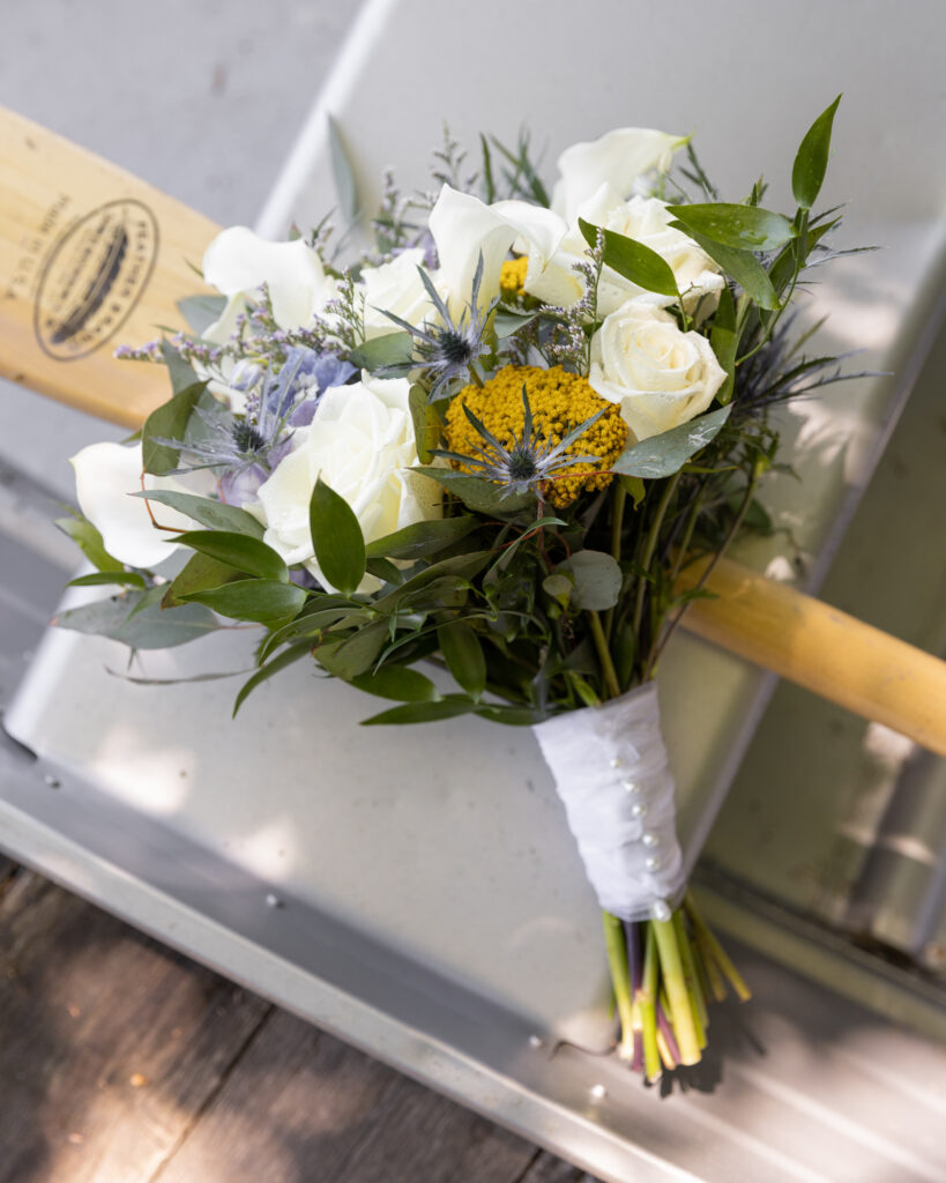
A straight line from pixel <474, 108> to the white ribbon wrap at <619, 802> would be 39.5 cm long.
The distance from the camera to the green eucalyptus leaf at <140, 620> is 59.9 cm.
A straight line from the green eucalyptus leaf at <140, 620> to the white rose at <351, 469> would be 19.4 cm long.
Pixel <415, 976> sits 68.5 cm from the camera.
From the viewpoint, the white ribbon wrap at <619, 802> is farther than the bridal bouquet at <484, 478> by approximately 16.1 cm.
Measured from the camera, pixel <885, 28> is 67.3 cm away.
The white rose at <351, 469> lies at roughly 45.3 cm from the camera.
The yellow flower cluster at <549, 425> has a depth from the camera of 46.4 cm.
